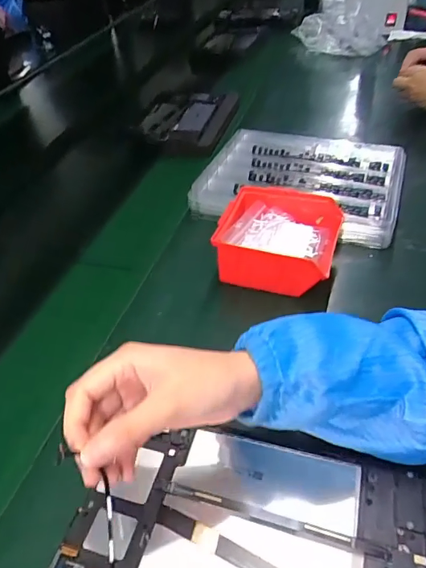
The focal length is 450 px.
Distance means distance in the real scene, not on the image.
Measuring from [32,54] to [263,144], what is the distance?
969 millimetres

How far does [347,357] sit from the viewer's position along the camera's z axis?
31.2 centimetres

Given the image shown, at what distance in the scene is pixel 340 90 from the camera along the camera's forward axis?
45.13 inches

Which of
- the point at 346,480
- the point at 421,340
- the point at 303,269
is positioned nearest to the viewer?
the point at 421,340

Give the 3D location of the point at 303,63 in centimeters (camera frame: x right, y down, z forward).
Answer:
(23.6, -57.4, 118.1)

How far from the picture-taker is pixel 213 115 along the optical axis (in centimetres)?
91.7

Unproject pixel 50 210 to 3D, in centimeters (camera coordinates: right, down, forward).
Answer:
(-37.9, -17.1, 105.2)

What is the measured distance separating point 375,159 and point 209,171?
260mm

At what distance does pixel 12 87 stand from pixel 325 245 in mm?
1053

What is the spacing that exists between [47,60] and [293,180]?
42.32 inches

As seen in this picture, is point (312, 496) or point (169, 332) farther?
point (169, 332)

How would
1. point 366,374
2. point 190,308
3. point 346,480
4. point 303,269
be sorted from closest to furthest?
1. point 366,374
2. point 346,480
3. point 303,269
4. point 190,308

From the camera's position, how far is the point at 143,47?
4.839 feet

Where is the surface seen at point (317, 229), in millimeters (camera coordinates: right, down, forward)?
(131, -68, 567)

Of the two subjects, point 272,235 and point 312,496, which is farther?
point 272,235

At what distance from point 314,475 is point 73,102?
1241 millimetres

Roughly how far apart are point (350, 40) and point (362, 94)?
13.16 inches

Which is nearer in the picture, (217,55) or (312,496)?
(312,496)

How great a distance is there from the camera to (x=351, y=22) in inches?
46.02

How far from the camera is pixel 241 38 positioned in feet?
4.088

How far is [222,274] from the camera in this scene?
53.7 cm

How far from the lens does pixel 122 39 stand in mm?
1435

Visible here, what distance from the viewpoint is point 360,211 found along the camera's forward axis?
1.959 ft
